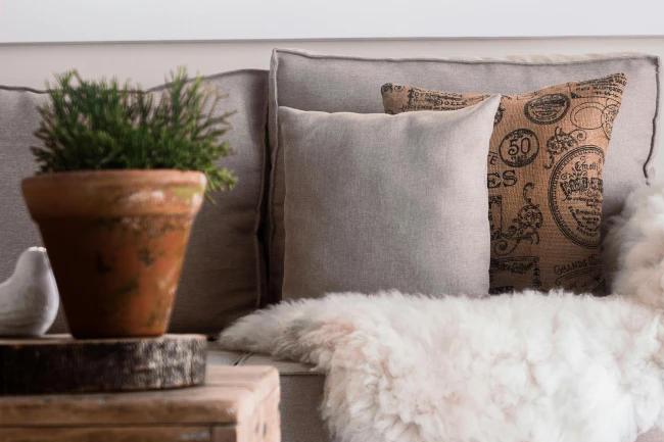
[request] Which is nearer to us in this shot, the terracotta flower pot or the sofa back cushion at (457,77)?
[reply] the terracotta flower pot
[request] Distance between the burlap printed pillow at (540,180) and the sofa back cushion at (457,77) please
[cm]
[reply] 36 cm
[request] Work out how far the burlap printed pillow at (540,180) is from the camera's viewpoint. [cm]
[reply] 214 cm
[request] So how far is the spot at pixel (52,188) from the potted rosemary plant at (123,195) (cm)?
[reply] 8 cm
